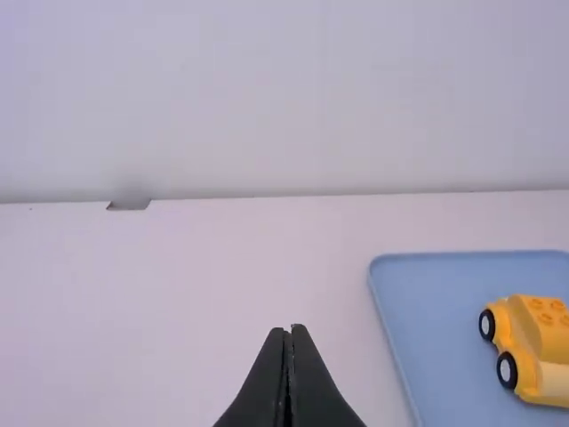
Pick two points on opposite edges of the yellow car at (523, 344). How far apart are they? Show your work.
Physical size ≈ 8.3 cm
Edge pixels: (523, 294), (523, 399)
Size in pixels = 399 - 294 = 105 px
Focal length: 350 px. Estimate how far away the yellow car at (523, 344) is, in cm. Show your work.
Depth = focal length · physical size / size in pixels = 350 · 8.3 / 105 = 27.7 cm
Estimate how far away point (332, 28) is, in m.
0.476
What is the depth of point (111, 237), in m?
0.485
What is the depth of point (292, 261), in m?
0.435
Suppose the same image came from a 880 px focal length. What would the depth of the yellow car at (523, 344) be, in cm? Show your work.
Depth = focal length · physical size / size in pixels = 880 · 8.3 / 105 = 69.6 cm
